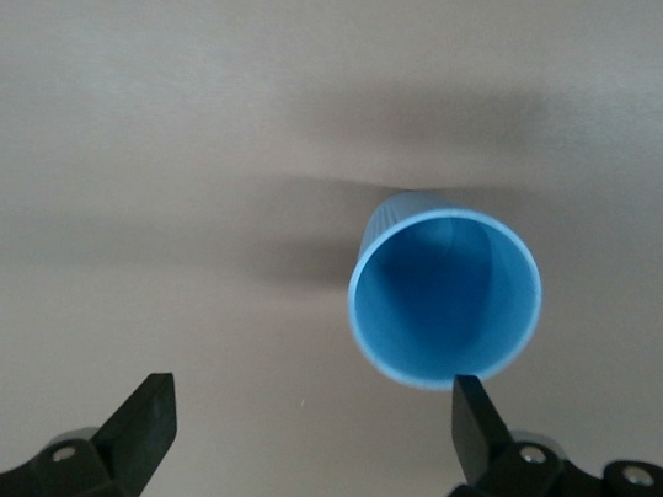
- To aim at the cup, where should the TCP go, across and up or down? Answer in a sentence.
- I'd say 69mm right and 12mm up.
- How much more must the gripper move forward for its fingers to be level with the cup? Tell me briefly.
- Around 116mm to go.
